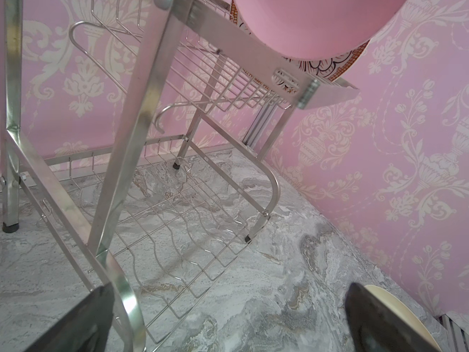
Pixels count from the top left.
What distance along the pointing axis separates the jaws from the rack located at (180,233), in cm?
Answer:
About 27 cm along the axis.
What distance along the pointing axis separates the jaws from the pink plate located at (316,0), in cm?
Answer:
About 26 cm along the axis.
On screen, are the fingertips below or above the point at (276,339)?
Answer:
In the frame, the fingertips are above the point at (276,339).
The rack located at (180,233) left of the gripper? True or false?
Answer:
True.
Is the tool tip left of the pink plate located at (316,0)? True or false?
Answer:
True.
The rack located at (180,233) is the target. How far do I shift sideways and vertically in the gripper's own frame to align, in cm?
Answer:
To center the rack located at (180,233) on the tool axis, the gripper moves 8 cm to the left and 22 cm down.
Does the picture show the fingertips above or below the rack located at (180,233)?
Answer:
The fingertips appear below the rack located at (180,233) in the picture.
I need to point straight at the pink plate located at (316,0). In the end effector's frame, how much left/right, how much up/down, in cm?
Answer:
Move 10 cm to the right and 12 cm up.
